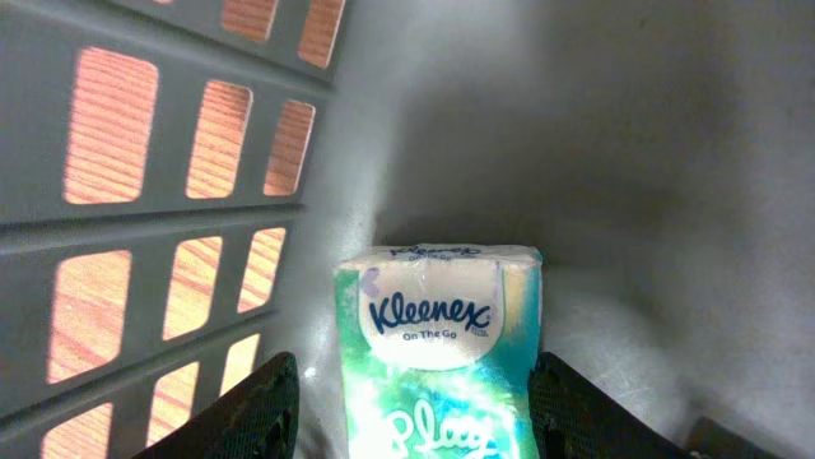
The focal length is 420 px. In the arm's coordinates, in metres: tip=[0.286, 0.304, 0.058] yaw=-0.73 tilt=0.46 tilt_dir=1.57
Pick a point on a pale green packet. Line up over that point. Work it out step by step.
Pale green packet: pixel (439, 306)
Where the gripper would land: (406, 376)
Offset right in the picture ≈ 0.007 m
Offset up in the picture ≈ 0.017 m
Picture right, in the arm's axes = (cos(yaw), sin(yaw)) = (cos(-0.73), sin(-0.73)) = (0.745, -0.667)
Picture up, in the arm's axes = (-sin(yaw), cos(yaw)) = (0.667, 0.745)
Move = offset right · picture right + offset up · picture up = 0.007 · (0.745, -0.667) + 0.017 · (0.667, 0.745) = (0.017, 0.008) m
Goal = tip + move = (0.286, 0.304) + (0.017, 0.008) = (0.303, 0.312) m
Length of the move = √(0.017² + 0.008²) = 0.019 m
Lined up before the move (within 0.02 m)? 0.019 < 0.02, so yes
